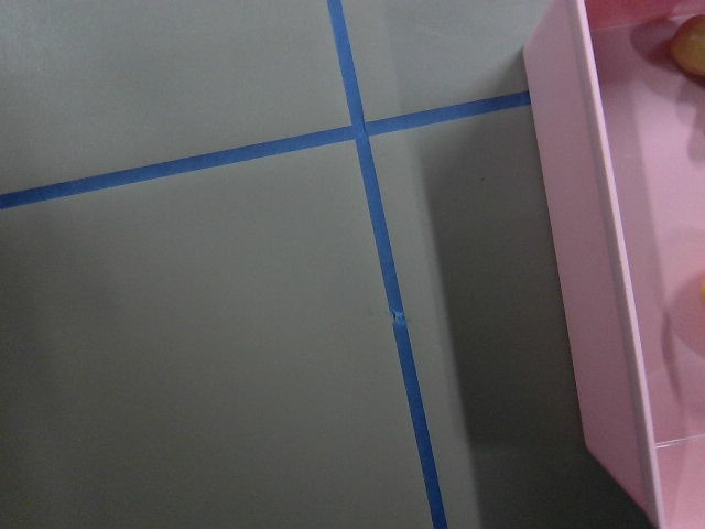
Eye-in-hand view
The camera sees the point at [218, 400] at a depth of 0.366 metres.
The point at [419, 239] is at a depth of 0.365 metres.
The distance from the point at [218, 400] to the point at [514, 489] is 0.223 metres.
The point at [307, 85] is at a depth of 0.360 metres.
The point at [394, 123] is at a depth of 0.362 metres.
